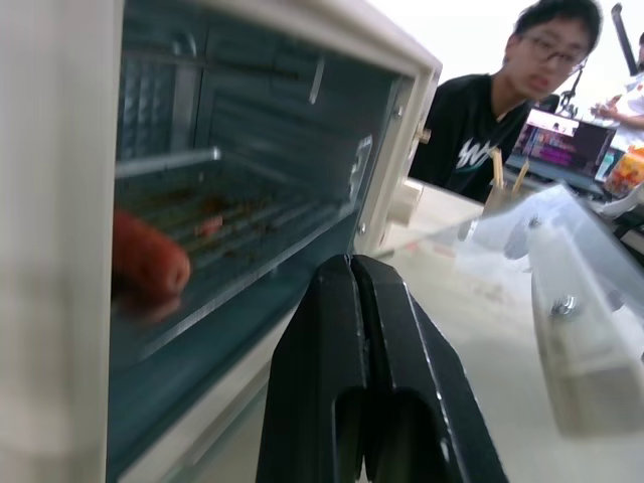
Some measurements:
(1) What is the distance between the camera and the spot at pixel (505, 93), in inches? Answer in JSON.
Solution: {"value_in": 37}
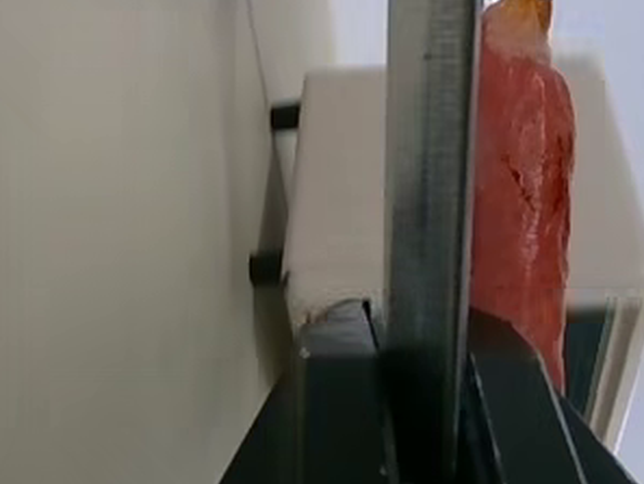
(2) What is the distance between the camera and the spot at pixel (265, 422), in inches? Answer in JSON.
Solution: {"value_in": 3}
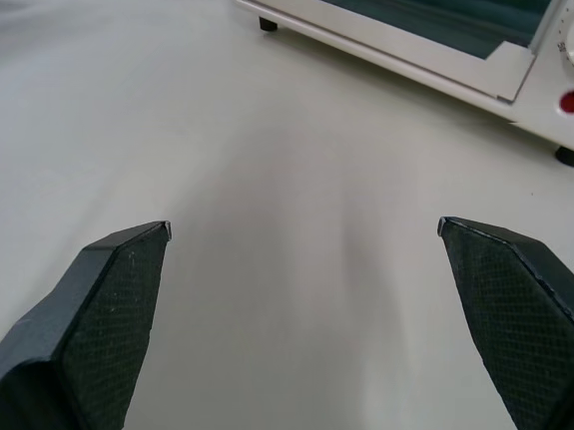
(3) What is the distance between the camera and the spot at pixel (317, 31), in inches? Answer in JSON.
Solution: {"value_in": 12}
